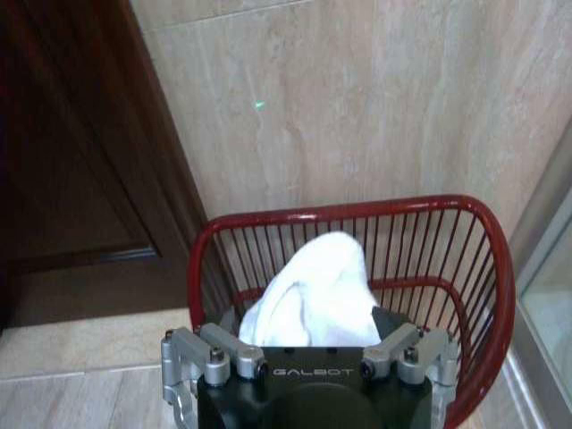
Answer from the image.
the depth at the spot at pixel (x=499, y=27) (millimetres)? 295 mm
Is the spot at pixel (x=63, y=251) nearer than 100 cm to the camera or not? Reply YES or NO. YES
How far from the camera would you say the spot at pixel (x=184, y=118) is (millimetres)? 357 mm
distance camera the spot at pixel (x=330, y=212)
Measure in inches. 16.0 in
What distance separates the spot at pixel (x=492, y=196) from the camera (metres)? 0.417 m
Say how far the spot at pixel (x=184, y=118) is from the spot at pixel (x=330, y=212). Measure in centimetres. 21.1 cm
